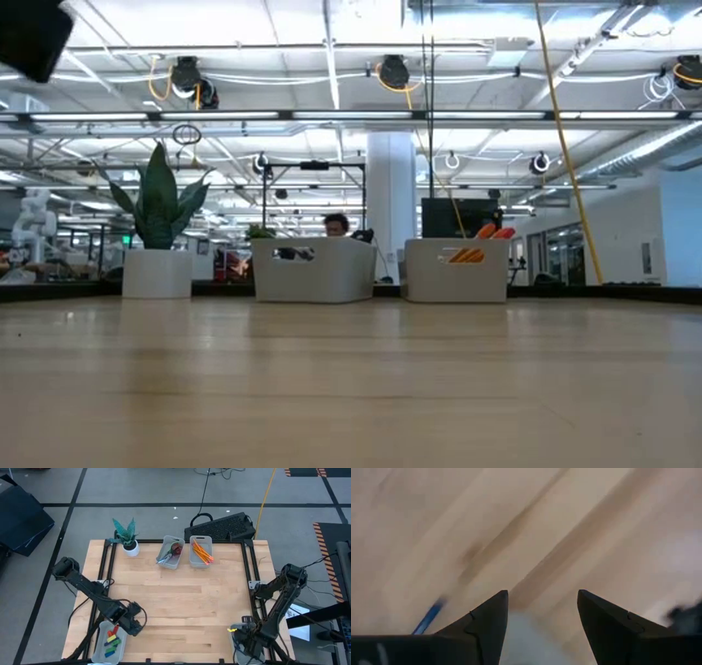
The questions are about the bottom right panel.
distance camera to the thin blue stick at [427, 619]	0.171 metres
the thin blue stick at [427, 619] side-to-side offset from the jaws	left 0.107 metres
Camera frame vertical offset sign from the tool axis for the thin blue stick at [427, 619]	down
